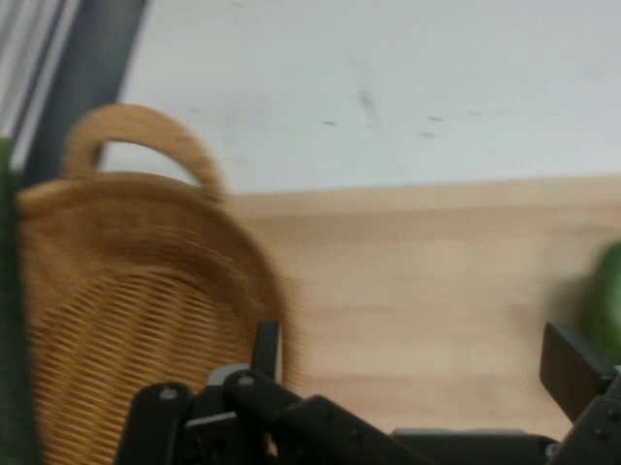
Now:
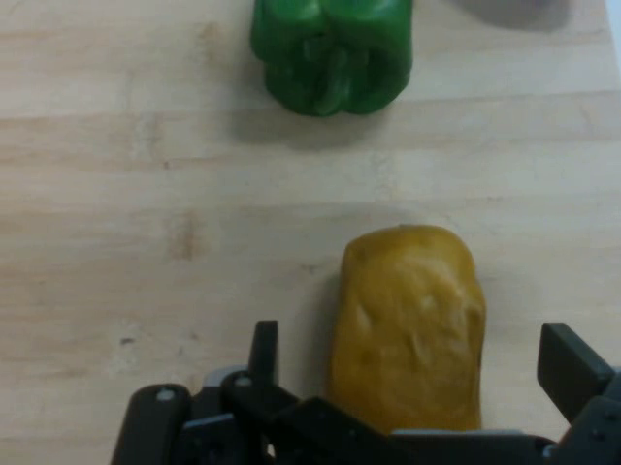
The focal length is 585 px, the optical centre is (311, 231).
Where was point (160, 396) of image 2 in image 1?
on the gripper
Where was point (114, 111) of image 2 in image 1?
[465, 369]
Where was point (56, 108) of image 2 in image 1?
[421, 366]
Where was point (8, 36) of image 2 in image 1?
[376, 307]
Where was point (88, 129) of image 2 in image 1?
[448, 382]
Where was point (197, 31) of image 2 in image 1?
[516, 305]
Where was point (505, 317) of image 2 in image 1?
out of view
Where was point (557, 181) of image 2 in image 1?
out of view
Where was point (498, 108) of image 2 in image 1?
out of view
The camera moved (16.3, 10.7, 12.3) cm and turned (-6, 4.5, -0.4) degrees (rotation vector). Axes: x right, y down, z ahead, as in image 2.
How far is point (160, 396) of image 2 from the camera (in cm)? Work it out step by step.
In image 1: it moves with the camera, so can't triangulate
Estimated depth ≈ 12.0 cm
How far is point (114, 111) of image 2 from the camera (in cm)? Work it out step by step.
In image 1: (465, 369)
Lens distortion: small
Without the rotation = (465, 369) rotated by (6, -4.5, 0.4) degrees = (414, 305)
Parallax in x = 414 - 114 = 300 px
Pixels from centre = 414 - 311 = 103 px
Depth = (focal length · move right - pixels from centre · move ahead) / parallax = (585 · 16.3 - 103 · 12.3) / 300 = (9535.5 - 1266.9) / 300 = 8268.6 / 300 = 27.6 cm
